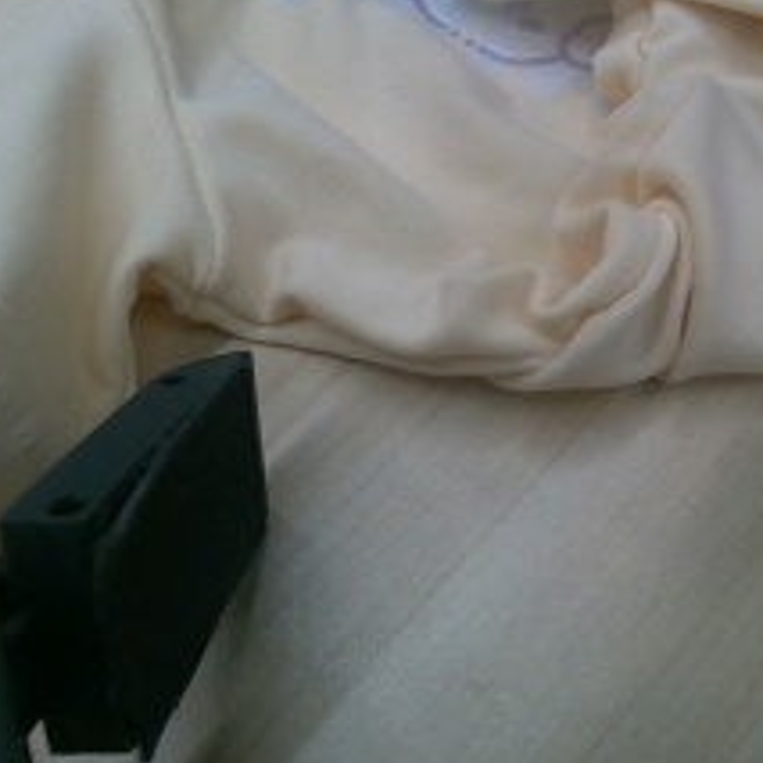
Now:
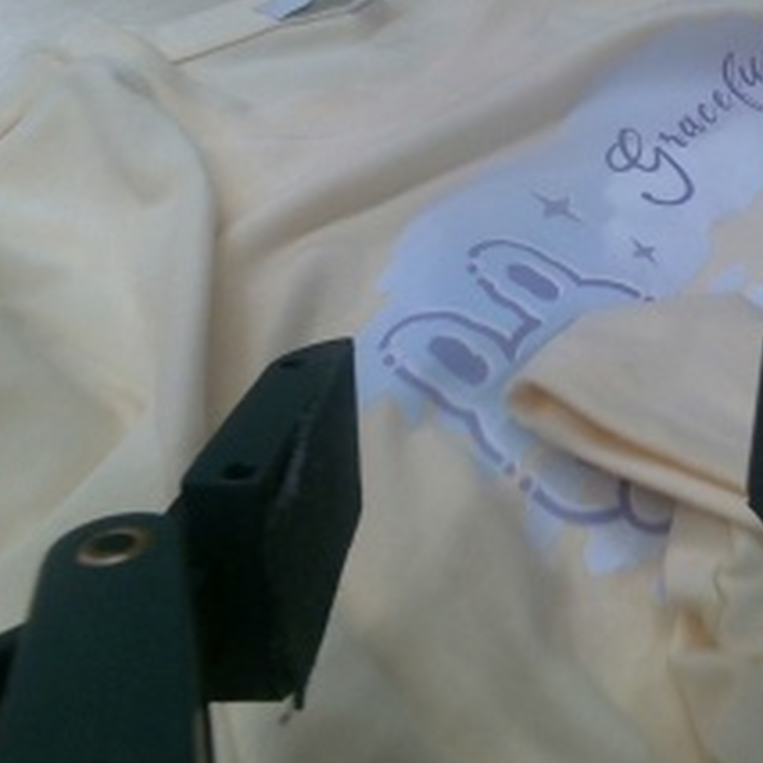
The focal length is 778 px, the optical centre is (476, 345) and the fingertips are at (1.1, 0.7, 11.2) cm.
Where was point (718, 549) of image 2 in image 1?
[642, 25]
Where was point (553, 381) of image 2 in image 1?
out of view
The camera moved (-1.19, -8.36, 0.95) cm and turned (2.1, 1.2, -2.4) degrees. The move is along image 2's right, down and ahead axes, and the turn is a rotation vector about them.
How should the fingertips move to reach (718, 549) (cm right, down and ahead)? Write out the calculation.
Match in image 1: (642, 25)
Lens distortion: small
Without the rotation = (642, 25) rotated by (-2.1, -1.2, 2.4) degrees = (635, 66)
Shift in y = 66 − 549 = -483 px
Pixels from centre = 66 − 345 = -279 px
Depth = (focal length × move down − pixels from centre × move ahead) ÷ shift = (778 × (-8.36) − (-279) × 0.95) ÷ (-483) = (-6504.08 − (-265.05)) ÷ (-483) = -6239.03 ÷ (-483) = 12.9 cm
Right of the camera = (x − centre x) × depth ÷ focal length = (718 − 476) × 12.9 ÷ 778 = 4.0 cm
Down from the camera = (y − centre y) × depth ÷ focal length = (549 − 345) × 12.9 ÷ 778 = 3.4 cm
Offset = (right, down, depth) − fingertips = (4.0, 3.4, 12.9) − (1.1, 0.7, 11.2) = (2.9, 2.7, 1.7) cm
Between the fingers? no
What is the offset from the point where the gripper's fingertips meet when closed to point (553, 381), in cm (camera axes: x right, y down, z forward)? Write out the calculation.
Match in image 1: out of view, so can't triangulate
Depth by eye ≈ 15.0 cm
Right of the camera = (x − centre x) × depth ÷ focal length = (553 − 476) × 15.0 ÷ 778 = 1.5 cm
Down from the camera = (y − centre y) × depth ÷ focal length = (381 − 345) × 15.0 ÷ 778 = 0.7 cm
Offset = (right, down, depth) − fingertips = (1.5, 0.7, 15.0) − (1.1, 0.7, 11.2) = (0.4, 0.0, 3.8) cm
Between the fingers? no
